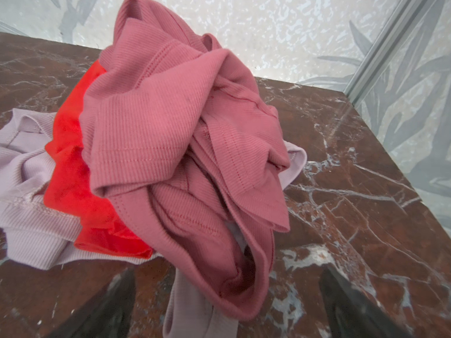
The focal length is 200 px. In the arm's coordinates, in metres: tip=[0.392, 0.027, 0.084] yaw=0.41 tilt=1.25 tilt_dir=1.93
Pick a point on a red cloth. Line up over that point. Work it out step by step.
Red cloth: pixel (82, 203)
Where the gripper would land: (207, 310)
Offset right in the image ≈ -0.085 m
Offset up in the image ≈ 0.039 m
Image right, in the arm's axes = (cos(yaw), sin(yaw)) = (cos(0.41), sin(0.41)) = (0.917, 0.399)
Image up, in the arm's axes = (-sin(yaw), cos(yaw)) = (-0.399, 0.917)
Move = offset right × image right + offset up × image up = -0.085 × (0.917, 0.399) + 0.039 × (-0.399, 0.917) = (-0.094, 0.002) m
Target = tip + move = (0.392, 0.027) + (-0.094, 0.002) = (0.298, 0.029) m
Length of the move = √((-0.094)² + 0.002²) = 0.094 m
Already lined up (within 0.02 m)? 0.094 ≥ 0.02, so no
